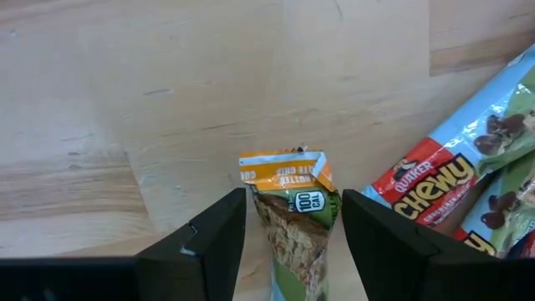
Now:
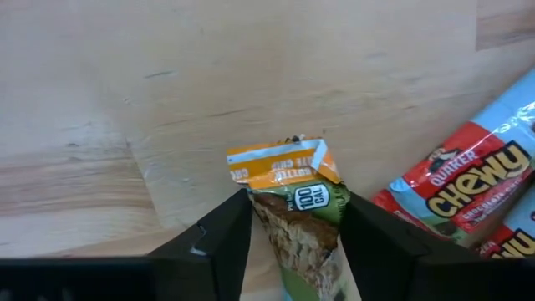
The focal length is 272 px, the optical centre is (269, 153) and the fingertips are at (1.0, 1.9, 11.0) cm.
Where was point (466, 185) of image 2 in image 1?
[424, 191]
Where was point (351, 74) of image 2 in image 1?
[325, 95]
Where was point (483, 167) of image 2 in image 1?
[437, 176]
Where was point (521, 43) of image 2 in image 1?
[469, 71]
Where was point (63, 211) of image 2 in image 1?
[60, 216]
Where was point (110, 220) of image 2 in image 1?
[106, 224]
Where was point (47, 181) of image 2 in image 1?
[46, 187]
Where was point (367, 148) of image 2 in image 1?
[340, 159]
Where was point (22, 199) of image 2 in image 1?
[22, 204]
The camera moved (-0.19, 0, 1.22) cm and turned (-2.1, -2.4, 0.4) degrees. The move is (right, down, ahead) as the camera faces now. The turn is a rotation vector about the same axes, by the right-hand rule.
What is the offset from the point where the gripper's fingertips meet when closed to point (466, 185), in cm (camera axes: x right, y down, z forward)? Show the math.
Same point in image 1: (424, 191)
Lens distortion: small
With the camera's turn undone = (424, 191) rotated by (2.1, 2.4, -0.4) degrees = (439, 181)
Disparity in x = 439 - 466 = -27 px
Pixels from centre = 439 - 269 = 170 px
Depth = (focal length * move right - pixels from centre * move ahead) / disparity = (272 * (-0.19) - 170 * 1.22) / (-27) = (-51.68 - 207.4) / (-27) = -259.08 / (-27) = 9.6 cm
Right of the camera = (x - centre x) * depth / focal length = (466 - 269) * 9.6 / 272 = 7.0 cm
Down from the camera = (y - centre y) * depth / focal length = (185 - 153) * 9.6 / 272 = 1.1 cm
Offset = (right, down, depth) - fingertips = (7.0, 1.1, 9.6) - (1.0, 1.9, 11.0) = (6.0, -0.8, -1.4) cm
Between the fingers? no
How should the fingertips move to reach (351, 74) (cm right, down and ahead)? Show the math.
Same point in image 1: (325, 95)
Lens distortion: small
With the camera's turn undone = (325, 95) rotated by (2.1, 2.4, -0.4) degrees = (337, 83)
Disparity in x = 337 - 351 = -14 px
Pixels from centre = 337 - 269 = 68 px
Depth = (focal length * move right - pixels from centre * move ahead) / disparity = (272 * (-0.19) - 68 * 1.22) / (-14) = (-51.68 - 82.96) / (-14) = -134.64 / (-14) = 9.6 cm
Right of the camera = (x - centre x) * depth / focal length = (351 - 269) * 9.6 / 272 = 2.9 cm
Down from the camera = (y - centre y) * depth / focal length = (74 - 153) * 9.6 / 272 = -2.8 cm
Offset = (right, down, depth) - fingertips = (2.9, -2.8, 9.6) - (1.0, 1.9, 11.0) = (1.9, -4.7, -1.4) cm
Between the fingers? no
